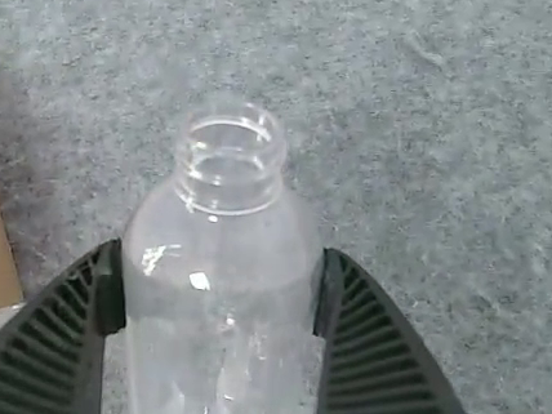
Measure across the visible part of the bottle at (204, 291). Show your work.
Actual size ≈ 4.2 cm
Endpoints: (125, 291), (315, 291)
Apparent size = 315 − 125 = 190 px
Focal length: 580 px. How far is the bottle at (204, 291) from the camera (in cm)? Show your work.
Distance = focal length × actual size ÷ apparent size = 580 × 4.2 ÷ 190 = 12.8 cm
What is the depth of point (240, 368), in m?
0.132
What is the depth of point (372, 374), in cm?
9.5
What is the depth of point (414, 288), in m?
0.240
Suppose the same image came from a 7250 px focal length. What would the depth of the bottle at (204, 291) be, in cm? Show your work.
Distance = focal length × actual size ÷ apparent size = 7250 × 4.2 ÷ 190 = 160.3 cm
